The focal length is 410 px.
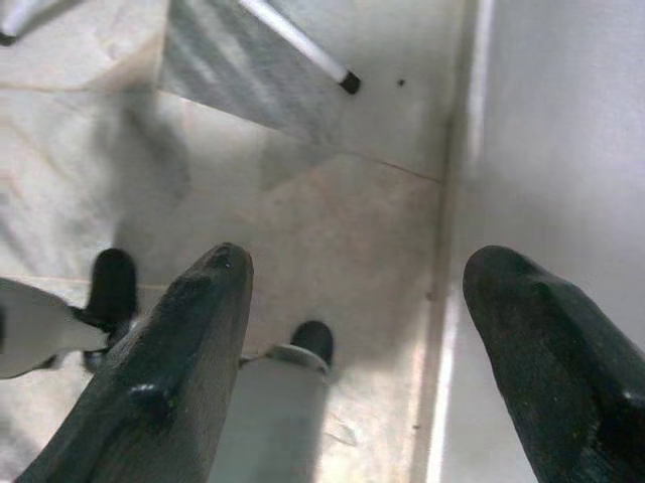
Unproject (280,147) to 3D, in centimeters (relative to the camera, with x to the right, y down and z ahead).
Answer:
(-7.1, -14.5, 66.7)

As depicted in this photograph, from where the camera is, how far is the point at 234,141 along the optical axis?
66.9 cm

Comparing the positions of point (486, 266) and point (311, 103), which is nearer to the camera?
point (486, 266)

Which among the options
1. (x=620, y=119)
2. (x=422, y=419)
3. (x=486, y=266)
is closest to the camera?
(x=486, y=266)

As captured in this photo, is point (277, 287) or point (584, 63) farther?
point (277, 287)

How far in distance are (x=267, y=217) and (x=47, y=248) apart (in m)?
0.362

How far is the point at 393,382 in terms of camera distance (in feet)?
2.088

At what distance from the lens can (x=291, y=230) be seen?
0.657m

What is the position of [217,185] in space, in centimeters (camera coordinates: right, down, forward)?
(-17.3, -8.3, 66.5)

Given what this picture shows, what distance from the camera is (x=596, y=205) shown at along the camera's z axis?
29.1 cm

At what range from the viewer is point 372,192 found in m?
0.659

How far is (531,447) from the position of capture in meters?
0.073

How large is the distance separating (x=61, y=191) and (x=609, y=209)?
2.423ft

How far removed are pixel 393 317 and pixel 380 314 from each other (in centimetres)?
2.1

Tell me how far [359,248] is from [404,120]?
0.220 m

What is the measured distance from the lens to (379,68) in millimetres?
674

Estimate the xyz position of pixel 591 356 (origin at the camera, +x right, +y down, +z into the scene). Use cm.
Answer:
(3.9, 1.7, 6.0)

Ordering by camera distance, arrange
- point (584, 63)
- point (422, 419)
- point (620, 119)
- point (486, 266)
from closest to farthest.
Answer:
point (486, 266)
point (620, 119)
point (584, 63)
point (422, 419)

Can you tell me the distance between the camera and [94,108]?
0.680 m

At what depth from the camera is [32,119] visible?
0.683 meters

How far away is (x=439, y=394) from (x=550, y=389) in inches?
22.47
